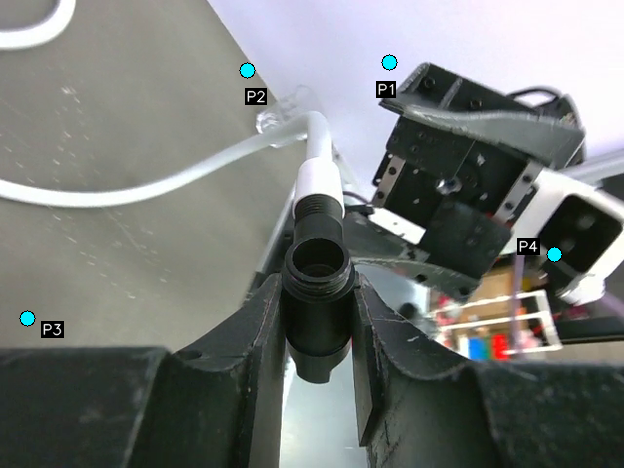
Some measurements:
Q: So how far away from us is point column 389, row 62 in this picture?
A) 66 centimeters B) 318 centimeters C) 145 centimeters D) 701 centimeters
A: A) 66 centimeters
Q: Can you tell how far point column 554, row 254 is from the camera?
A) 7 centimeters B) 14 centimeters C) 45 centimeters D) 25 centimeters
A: D) 25 centimeters
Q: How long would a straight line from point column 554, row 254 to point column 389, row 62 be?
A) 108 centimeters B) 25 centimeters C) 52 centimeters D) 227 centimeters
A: C) 52 centimeters
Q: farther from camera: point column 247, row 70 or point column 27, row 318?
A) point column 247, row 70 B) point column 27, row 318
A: A) point column 247, row 70
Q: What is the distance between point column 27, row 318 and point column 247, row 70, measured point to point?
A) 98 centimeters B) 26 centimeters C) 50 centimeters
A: C) 50 centimeters
